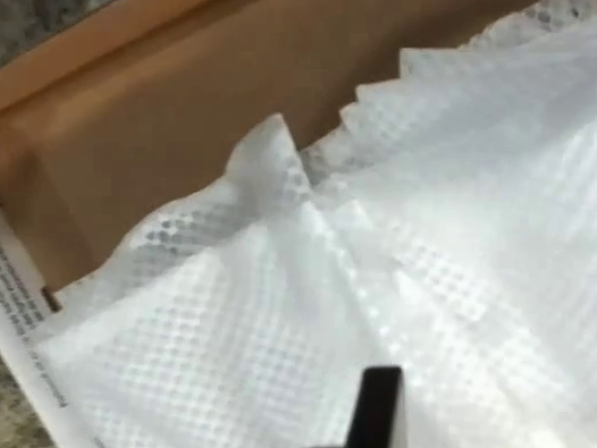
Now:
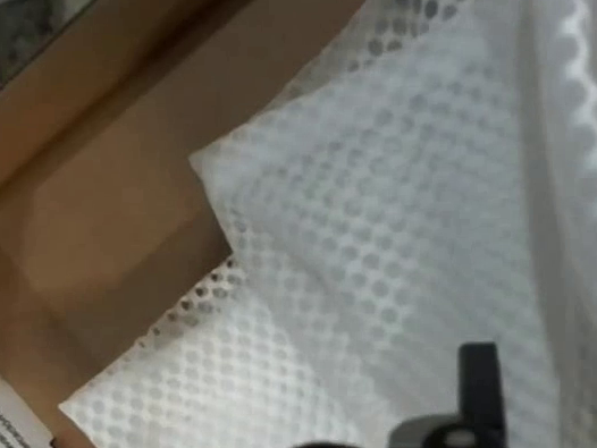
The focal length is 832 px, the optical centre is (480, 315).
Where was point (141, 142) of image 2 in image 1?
[141, 90]
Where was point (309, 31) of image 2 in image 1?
[279, 43]
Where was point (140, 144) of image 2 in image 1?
[140, 92]
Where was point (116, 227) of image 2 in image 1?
[113, 148]
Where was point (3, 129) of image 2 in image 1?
[37, 64]
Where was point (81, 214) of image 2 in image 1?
[89, 131]
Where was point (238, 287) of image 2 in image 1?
[184, 229]
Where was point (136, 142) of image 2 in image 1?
[138, 89]
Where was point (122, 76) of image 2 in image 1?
[134, 38]
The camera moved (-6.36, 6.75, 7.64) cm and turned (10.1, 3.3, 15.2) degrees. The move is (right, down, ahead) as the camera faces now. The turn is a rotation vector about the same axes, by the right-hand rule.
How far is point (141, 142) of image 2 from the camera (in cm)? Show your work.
Same point in image 1: (141, 90)
Lens distortion: small
With the camera's turn undone = (141, 90) rotated by (-10.1, -3.3, -15.2) degrees = (64, 339)
Shift in y = 339 - 142 = 197 px
Pixels from centre = 339 - 315 = 24 px
Depth = (focal length × move down - pixels from centre × move ahead) / shift = (832 × 6.75 - 24 × 7.64) / 197 = (5616 - 183.36) / 197 = 5432.64 / 197 = 27.6 cm
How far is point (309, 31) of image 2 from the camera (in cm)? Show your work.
Same point in image 1: (279, 43)
Lens distortion: small
With the camera's turn undone = (279, 43) rotated by (-10.1, -3.3, -15.2) degrees = (191, 259)
Shift in y = 259 - 31 = 228 px
Pixels from centre = 259 - 315 = -56 px
Depth = (focal length × move down - pixels from centre × move ahead) / shift = (832 × 6.75 - (-56) × 7.64) / 228 = (5616 - (-427.84)) / 228 = 6043.84 / 228 = 26.5 cm
